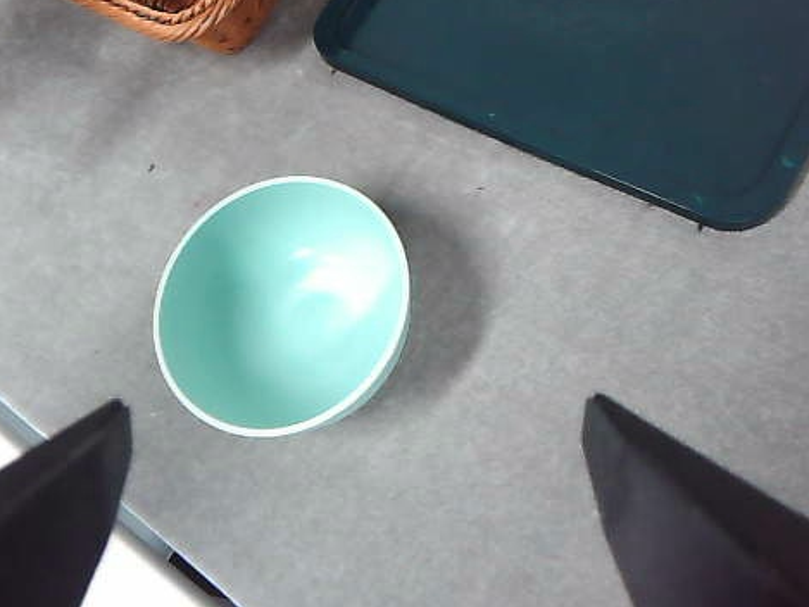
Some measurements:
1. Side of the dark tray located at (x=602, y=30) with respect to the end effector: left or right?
right
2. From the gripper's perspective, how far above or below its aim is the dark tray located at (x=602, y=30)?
25mm up
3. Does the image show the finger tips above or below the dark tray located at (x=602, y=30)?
below
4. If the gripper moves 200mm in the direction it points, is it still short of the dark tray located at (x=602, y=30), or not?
yes
